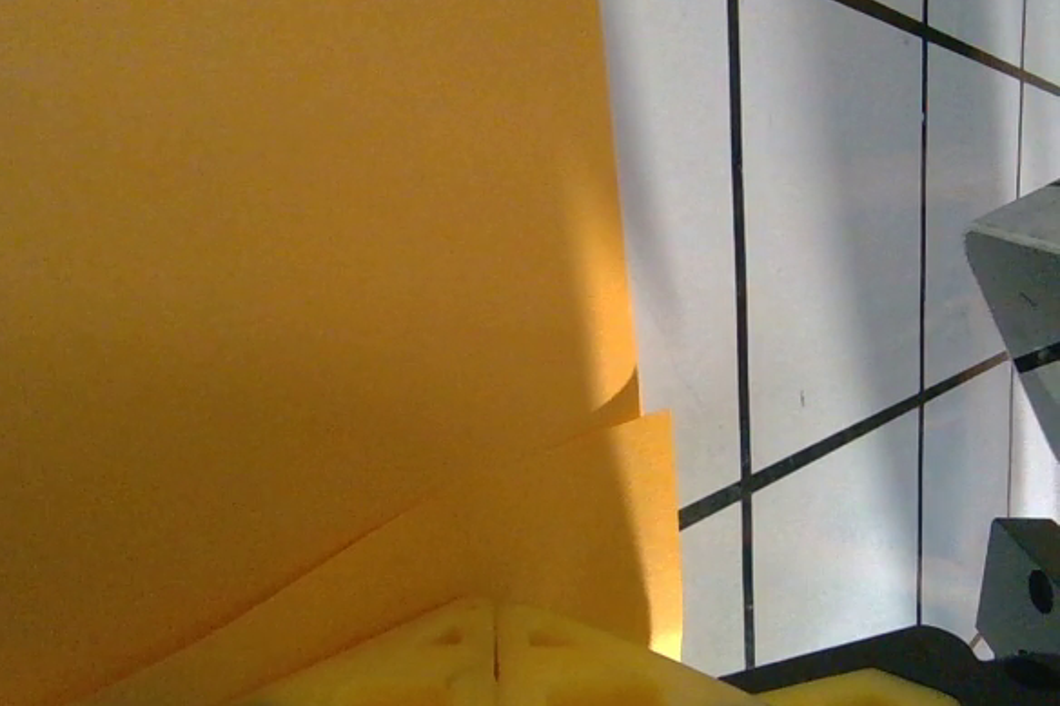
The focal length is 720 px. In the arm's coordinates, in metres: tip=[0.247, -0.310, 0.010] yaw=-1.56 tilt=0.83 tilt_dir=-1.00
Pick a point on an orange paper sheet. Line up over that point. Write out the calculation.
Orange paper sheet: at (565, 530)
Where the gripper would land: (475, 632)
Offset right in the picture ≈ 0.014 m
Offset up in the picture ≈ 0.012 m
Picture right, in the arm's axes = (cos(yaw), sin(yaw)) = (cos(-1.56), sin(-1.56)) = (0.011, -1.000)
Picture up, in the arm's axes = (-sin(yaw), cos(yaw)) = (1.000, 0.011)
Move = offset right × picture right + offset up × picture up = 0.014 × (0.011, -1.000) + 0.012 × (1.000, 0.011) = (0.012, -0.014) m
New position = tip + move = (0.247, -0.310) + (0.012, -0.014) = (0.259, -0.324) m
Distance to move = √(0.012² + (-0.014)²) = 0.018 m
Lined up before moving (within 0.02 m)? 0.018 < 0.02, so yes
